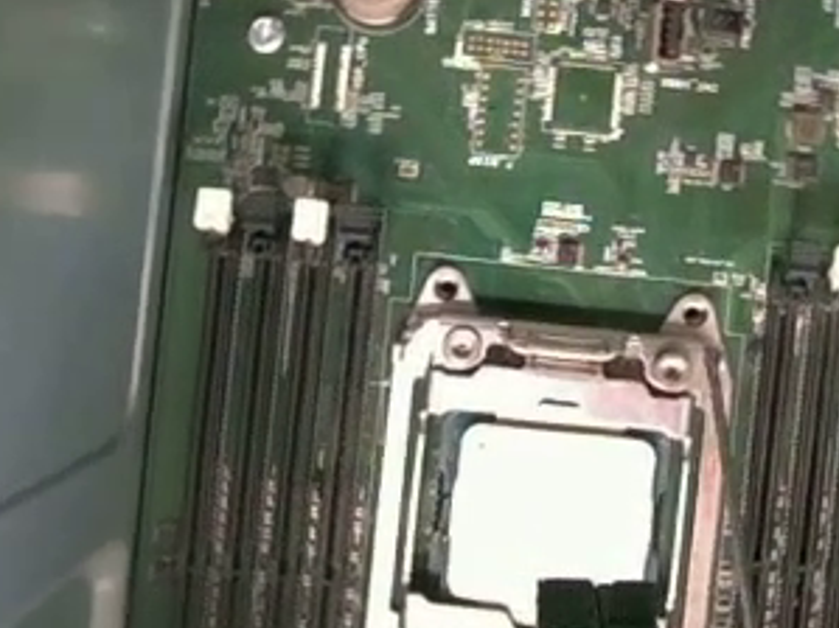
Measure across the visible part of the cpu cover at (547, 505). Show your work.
Actual span: about 7.9 cm
Edge pixels: (377, 486), (728, 526)
Apparent span = sqrt((728 - 377)^2 + (526 - 486)^2) = 353 px
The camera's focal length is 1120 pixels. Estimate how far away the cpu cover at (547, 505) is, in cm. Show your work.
Depth = focal length * actual span / apparent span = 1120 * 7.9 / 353 = 25.1 cm
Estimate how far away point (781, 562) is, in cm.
25.0
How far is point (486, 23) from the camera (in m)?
0.25
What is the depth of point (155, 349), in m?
0.25
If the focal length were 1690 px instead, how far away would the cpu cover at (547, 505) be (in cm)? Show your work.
Depth = focal length * actual span / apparent span = 1690 * 7.9 / 353 = 37.8 cm
